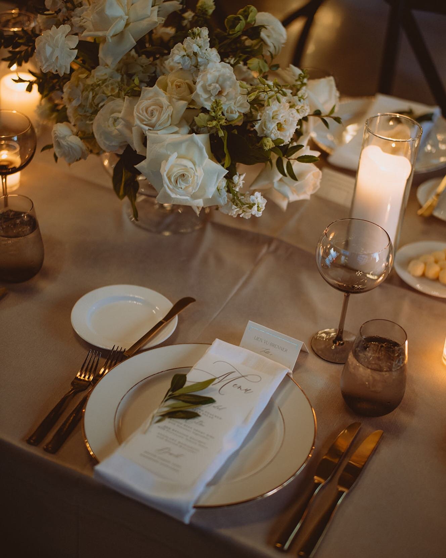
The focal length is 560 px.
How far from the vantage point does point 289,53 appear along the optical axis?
2.25 m

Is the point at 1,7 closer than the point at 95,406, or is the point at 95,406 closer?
the point at 95,406

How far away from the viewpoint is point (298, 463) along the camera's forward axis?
0.74m

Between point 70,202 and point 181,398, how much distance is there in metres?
0.73

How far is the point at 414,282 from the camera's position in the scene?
45.6 inches

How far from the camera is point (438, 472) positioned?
2.67 feet

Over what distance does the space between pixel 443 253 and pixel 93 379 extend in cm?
76

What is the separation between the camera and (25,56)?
1103 mm

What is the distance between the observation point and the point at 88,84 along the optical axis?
103 cm

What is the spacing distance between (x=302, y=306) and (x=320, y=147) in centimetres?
58

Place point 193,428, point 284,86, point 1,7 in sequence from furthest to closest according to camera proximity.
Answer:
point 1,7 > point 284,86 > point 193,428

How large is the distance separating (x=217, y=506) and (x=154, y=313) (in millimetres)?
444

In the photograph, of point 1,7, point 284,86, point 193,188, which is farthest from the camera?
point 1,7

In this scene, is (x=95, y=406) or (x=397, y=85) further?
(x=397, y=85)

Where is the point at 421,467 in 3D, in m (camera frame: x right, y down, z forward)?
(0.29, 0.27, 0.82)

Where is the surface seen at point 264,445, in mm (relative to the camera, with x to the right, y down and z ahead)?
(57, 230, 778)

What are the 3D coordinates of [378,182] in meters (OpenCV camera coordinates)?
(0.31, -0.19, 1.12)

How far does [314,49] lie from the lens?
2.25 metres

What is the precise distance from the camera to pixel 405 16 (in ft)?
7.07

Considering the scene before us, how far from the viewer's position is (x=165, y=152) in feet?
3.03

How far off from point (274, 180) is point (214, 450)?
0.56m

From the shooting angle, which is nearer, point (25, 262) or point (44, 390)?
point (44, 390)

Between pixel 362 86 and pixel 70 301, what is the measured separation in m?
1.82
